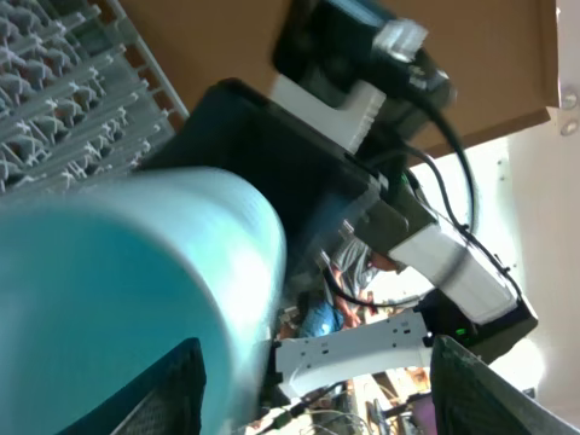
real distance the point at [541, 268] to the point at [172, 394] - 4254 millimeters
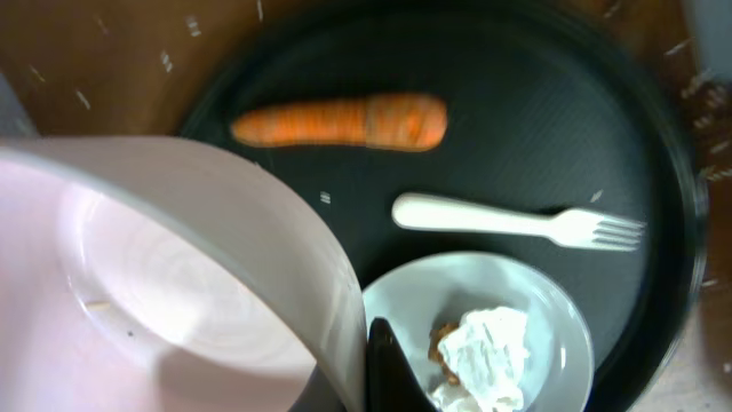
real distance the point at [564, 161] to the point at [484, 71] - 81 millimeters
